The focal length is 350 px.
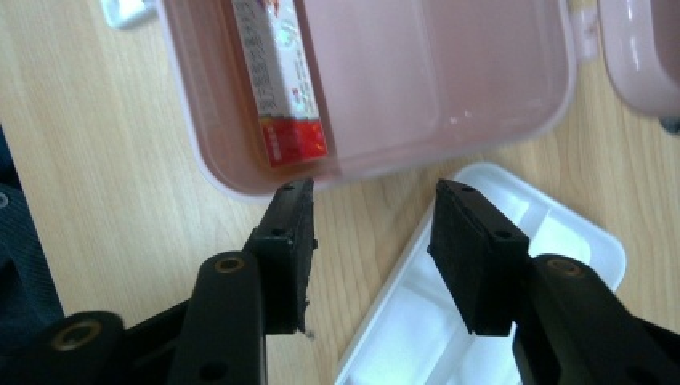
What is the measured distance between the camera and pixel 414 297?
0.283 meters

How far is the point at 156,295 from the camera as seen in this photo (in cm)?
26.2

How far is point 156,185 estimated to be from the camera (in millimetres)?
255

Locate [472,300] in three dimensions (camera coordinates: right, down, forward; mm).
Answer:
(30, 25, 79)

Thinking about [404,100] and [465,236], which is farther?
[404,100]

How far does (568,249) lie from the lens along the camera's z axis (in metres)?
0.293

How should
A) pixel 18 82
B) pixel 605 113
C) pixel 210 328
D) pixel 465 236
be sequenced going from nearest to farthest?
pixel 210 328 < pixel 465 236 < pixel 18 82 < pixel 605 113

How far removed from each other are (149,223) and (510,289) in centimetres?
25.4

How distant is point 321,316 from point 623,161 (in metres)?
0.281

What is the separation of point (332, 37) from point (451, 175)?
139mm

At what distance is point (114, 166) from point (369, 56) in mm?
202

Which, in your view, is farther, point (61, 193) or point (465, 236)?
point (61, 193)

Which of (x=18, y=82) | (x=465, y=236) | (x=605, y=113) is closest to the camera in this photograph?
(x=465, y=236)

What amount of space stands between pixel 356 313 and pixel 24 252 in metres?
0.275

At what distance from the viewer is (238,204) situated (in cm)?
26.1

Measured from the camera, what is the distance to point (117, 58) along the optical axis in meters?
0.245

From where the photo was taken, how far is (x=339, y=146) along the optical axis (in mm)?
264

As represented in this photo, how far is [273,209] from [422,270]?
21.8 centimetres

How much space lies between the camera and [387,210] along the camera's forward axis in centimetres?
27.4

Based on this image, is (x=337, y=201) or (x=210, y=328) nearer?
(x=210, y=328)

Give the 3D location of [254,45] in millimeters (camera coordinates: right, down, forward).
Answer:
(-57, -98, 231)

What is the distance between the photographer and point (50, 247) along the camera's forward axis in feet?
0.820

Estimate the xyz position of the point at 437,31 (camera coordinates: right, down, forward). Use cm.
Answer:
(7.2, -11.8, 25.5)
